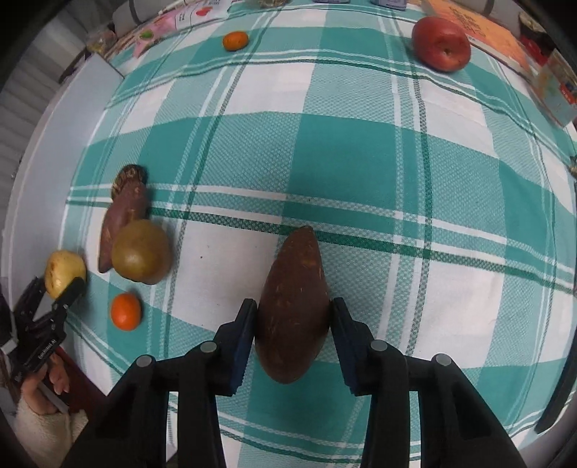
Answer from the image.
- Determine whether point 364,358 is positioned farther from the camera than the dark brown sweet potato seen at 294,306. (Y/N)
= N.
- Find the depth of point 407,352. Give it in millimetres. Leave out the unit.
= 122
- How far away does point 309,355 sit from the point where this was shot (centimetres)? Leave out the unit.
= 10.3
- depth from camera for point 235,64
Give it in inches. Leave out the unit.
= 7.0
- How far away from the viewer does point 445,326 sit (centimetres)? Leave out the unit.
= 11.9
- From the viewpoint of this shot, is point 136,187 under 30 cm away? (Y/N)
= Y.
